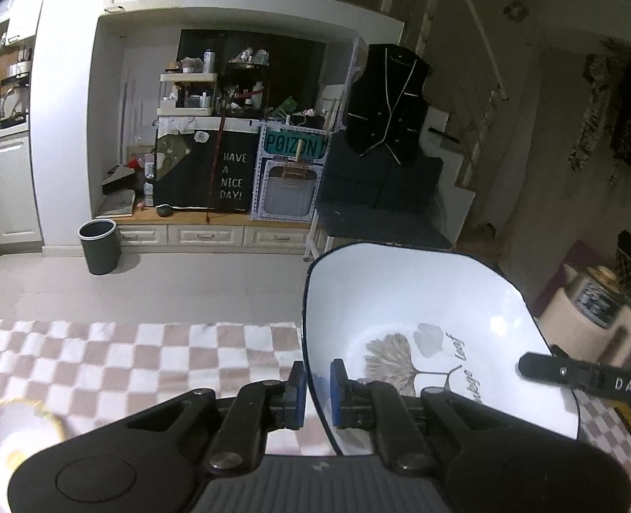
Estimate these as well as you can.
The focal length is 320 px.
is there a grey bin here Yes.
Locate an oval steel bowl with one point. This photo doesn't show any oval steel bowl.
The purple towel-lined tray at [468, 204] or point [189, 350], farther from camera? I don't see a purple towel-lined tray.
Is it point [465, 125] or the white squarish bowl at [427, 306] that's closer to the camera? The white squarish bowl at [427, 306].
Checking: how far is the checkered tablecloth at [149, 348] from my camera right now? 373 mm.
